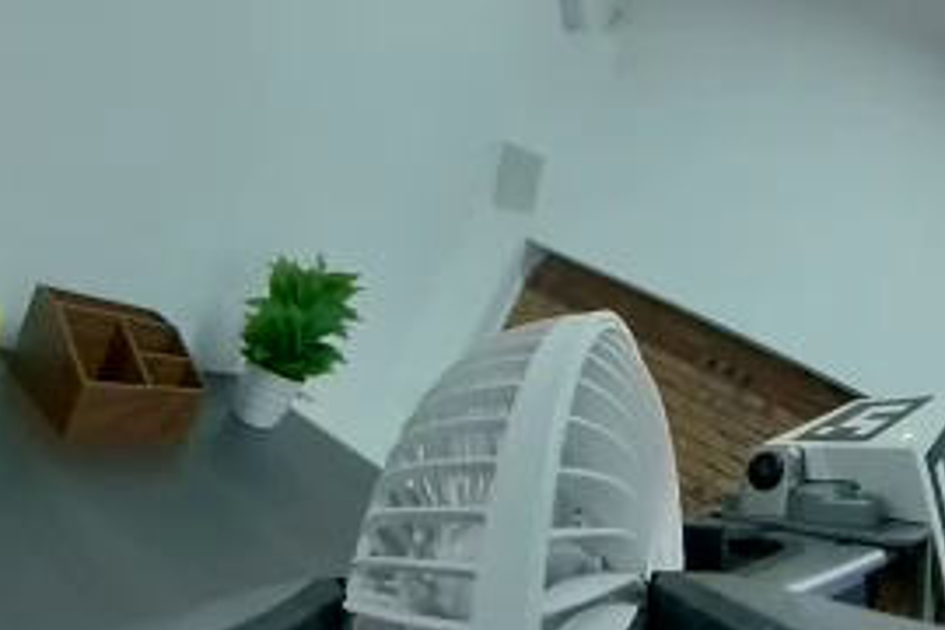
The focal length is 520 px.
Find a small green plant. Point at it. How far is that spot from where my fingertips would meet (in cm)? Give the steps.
Where the fingertips would meet: at (524, 565), depth ≈ 11.0 cm
Small green plant: at (299, 323), depth ≈ 78.0 cm
Forward = object depth - fingertip depth = 78.0 - 11.0 = 67.0 cm
Right of the fingertips ≈ -29.7 cm
Down from the fingertips ≈ -5.4 cm
Distance = √(forward² + right² + down²) = √(67.0² + (-29.7)² + (-5.4)²) = 73.5 cm
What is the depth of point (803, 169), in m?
1.506
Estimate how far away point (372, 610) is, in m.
0.077
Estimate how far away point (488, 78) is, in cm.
133.5
